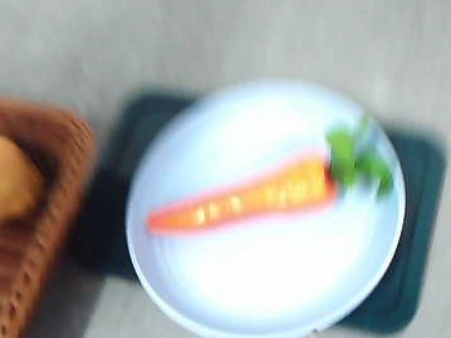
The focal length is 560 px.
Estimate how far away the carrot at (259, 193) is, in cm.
40.4
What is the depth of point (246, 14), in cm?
51.1
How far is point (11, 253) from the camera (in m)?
0.43
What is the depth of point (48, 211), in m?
0.38
